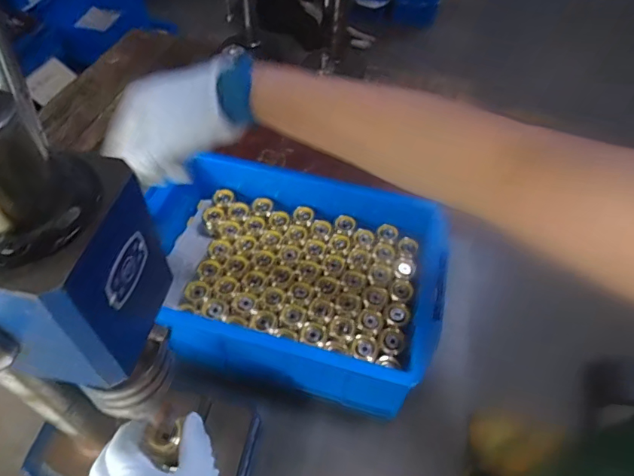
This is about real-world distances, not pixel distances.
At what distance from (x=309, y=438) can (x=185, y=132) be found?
1.094ft

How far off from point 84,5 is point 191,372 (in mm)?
1832

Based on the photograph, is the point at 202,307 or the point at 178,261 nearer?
the point at 202,307

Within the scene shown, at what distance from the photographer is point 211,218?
1.882 ft

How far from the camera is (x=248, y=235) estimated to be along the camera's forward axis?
1.839 feet

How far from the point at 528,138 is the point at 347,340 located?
0.27 metres

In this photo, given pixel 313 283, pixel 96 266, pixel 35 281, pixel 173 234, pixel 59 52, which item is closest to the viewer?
pixel 35 281

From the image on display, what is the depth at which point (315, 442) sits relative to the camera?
0.47 m

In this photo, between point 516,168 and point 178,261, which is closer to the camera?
point 516,168

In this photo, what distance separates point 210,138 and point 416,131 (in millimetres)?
156

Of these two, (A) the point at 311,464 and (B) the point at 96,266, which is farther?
(A) the point at 311,464

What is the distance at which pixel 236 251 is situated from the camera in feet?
1.79

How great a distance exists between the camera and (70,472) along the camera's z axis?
1.324ft

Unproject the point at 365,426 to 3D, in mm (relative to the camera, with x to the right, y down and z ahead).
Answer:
(53, 204, 486)

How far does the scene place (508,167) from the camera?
0.32m

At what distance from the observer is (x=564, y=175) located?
0.31 metres

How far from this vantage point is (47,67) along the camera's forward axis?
1.49m

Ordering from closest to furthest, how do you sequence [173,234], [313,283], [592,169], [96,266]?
1. [96,266]
2. [592,169]
3. [313,283]
4. [173,234]

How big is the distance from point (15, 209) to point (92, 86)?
2.750 feet

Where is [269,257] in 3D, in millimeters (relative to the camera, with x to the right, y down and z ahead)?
(-57, 23, 542)

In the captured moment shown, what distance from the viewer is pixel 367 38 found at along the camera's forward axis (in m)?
2.03

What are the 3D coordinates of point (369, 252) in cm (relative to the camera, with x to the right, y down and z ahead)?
(6.4, 1.8, 55.0)

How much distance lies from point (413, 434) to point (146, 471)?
11.23 inches
